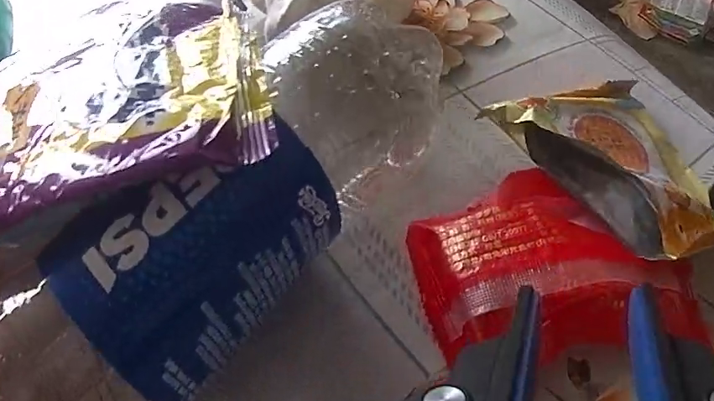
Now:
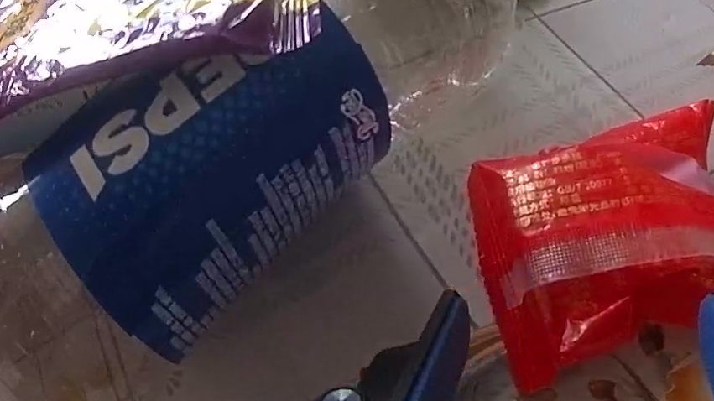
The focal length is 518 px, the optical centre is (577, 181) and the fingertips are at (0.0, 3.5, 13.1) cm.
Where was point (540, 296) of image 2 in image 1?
[476, 327]
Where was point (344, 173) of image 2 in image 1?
[305, 254]
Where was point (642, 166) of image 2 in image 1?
[551, 213]
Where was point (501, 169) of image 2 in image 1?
[434, 226]
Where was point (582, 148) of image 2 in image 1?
[500, 202]
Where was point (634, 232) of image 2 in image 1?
[549, 267]
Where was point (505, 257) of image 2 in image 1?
[444, 299]
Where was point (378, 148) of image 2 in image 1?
[332, 231]
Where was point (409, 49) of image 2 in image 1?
[349, 134]
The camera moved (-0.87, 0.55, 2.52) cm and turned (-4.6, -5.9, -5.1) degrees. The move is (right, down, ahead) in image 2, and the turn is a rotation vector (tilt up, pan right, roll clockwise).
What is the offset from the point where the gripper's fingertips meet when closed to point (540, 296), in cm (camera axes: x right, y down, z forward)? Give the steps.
Match in image 1: (476, 327)
Lens distortion: too large to triangulate
Depth by eye ≈ 12.5 cm
Right of the camera = (x − centre x) × depth / focal length = (540 − 577) × 12.5 / 518 = -0.9 cm
Down from the camera = (y − centre y) × depth / focal length = (296 − 181) × 12.5 / 518 = 2.8 cm
From the fingertips = (right, down, depth) − fingertips = (-0.9, 2.8, 12.5) − (0.0, 3.5, 13.1) = (-0.9, -0.7, -0.6) cm
Between the fingers? yes
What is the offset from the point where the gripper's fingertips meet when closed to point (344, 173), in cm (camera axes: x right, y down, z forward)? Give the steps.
Match in image 1: (305, 254)
Lens distortion: too large to triangulate
Depth by eye ≈ 11.2 cm
Right of the camera ≈ -5.4 cm
Down from the camera ≈ -0.2 cm
From the fingertips = (right, down, depth) − fingertips = (-5.4, -0.2, 11.2) − (0.0, 3.5, 13.1) = (-5.4, -3.7, -1.9) cm
Between the fingers? no
